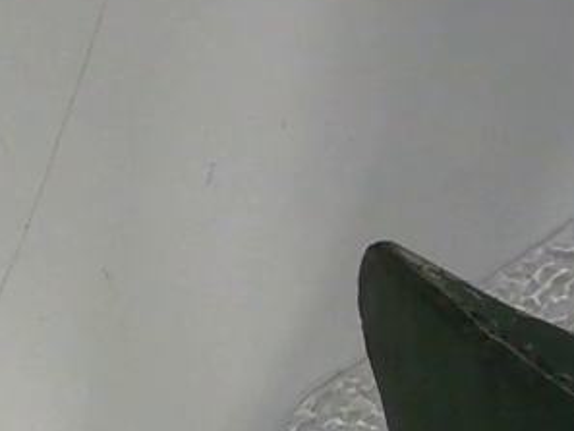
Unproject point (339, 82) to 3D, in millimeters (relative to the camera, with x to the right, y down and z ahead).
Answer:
(21, -58, 366)

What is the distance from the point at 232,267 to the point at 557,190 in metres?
0.14

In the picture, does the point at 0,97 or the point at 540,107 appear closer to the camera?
the point at 0,97

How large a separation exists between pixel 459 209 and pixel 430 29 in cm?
7.9

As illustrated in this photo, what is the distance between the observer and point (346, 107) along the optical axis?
36.8cm

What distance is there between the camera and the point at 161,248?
1.195 feet

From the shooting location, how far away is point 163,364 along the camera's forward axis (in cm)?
37.2

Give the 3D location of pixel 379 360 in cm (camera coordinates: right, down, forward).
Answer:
(1.5, 2.4, 14.7)

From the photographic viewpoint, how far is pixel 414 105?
1.221ft

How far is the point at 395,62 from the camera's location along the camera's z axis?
1.208 feet

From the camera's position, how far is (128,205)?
1.178 feet

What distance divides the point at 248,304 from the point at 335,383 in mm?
53

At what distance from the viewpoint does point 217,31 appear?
35.4cm

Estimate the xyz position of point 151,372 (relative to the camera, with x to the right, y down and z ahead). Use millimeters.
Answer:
(-61, 70, 372)

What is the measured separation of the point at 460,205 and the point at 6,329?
0.679 feet

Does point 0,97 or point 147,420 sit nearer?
point 0,97

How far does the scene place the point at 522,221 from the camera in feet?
1.27

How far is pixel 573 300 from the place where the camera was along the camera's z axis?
396mm

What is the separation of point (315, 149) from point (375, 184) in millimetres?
30

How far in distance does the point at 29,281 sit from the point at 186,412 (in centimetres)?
9.2
